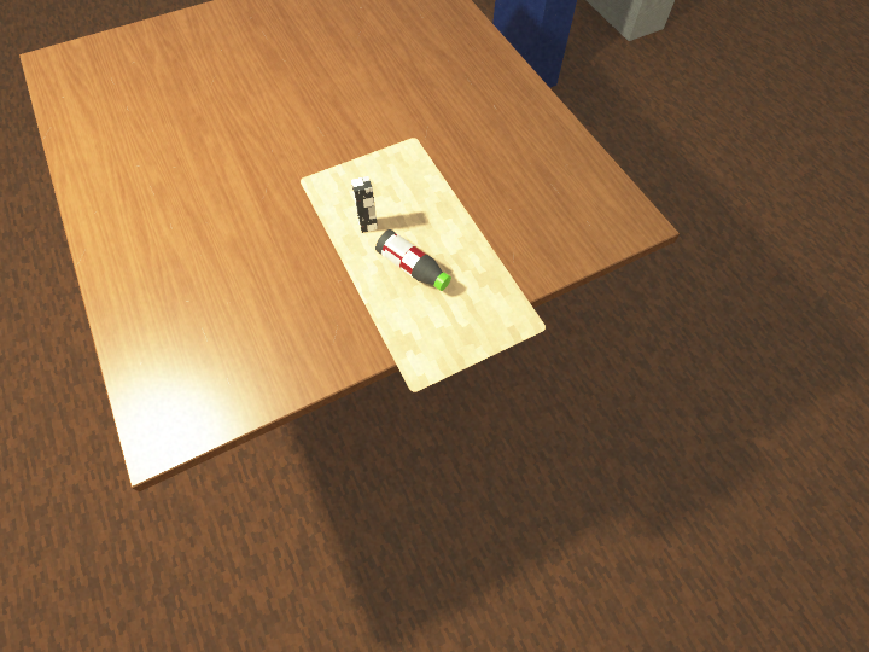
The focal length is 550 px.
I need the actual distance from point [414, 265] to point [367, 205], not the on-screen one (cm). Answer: 13.5 cm.
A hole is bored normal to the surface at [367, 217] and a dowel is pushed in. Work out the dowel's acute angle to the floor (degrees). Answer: 0°.
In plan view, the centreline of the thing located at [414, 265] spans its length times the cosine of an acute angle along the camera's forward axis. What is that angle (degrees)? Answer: 51°.
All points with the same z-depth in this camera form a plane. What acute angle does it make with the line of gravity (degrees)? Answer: 62°.
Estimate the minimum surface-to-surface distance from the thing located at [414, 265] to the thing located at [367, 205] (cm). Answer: 4.0 cm.
